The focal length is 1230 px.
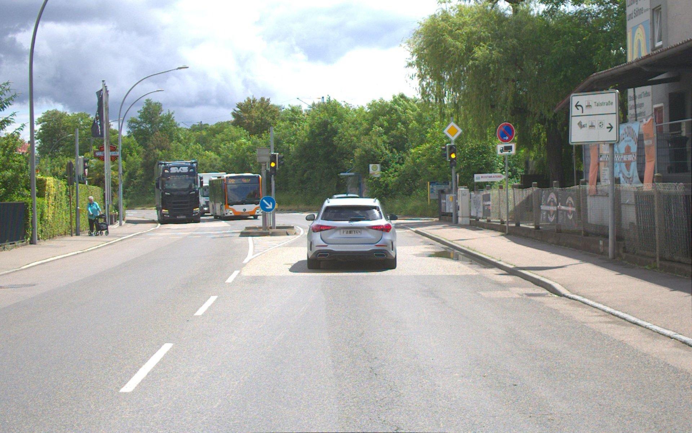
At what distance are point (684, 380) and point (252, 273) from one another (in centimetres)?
1448

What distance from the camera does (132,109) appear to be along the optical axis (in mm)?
68155

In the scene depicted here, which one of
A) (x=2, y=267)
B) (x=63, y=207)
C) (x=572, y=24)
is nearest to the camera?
(x=2, y=267)

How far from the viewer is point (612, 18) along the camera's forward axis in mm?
50519

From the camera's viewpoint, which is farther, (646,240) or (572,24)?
(572,24)

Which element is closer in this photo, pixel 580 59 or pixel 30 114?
pixel 30 114

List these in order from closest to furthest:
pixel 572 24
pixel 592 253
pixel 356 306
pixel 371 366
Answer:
pixel 371 366
pixel 356 306
pixel 592 253
pixel 572 24

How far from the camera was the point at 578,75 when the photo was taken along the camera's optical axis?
5329cm

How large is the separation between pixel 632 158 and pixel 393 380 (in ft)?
60.8

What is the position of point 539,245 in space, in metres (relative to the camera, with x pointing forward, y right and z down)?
(30.89, 4.90, 0.83)

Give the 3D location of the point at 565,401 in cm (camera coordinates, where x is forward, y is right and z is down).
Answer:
(939, 169, 143)

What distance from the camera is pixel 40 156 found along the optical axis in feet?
132

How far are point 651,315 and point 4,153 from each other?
29.4 m

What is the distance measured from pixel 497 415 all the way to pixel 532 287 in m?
12.1

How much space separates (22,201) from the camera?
3955 cm

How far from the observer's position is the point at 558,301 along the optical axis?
18.4m

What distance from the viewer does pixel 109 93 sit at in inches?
2762

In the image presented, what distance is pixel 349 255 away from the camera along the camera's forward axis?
2366 centimetres

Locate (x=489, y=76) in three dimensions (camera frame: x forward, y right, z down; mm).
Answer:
(52589, 6232, -5726)

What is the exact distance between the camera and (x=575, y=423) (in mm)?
8438

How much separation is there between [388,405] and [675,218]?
13.2m

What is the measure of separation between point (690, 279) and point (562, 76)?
34.4 metres

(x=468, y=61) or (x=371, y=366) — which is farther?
(x=468, y=61)
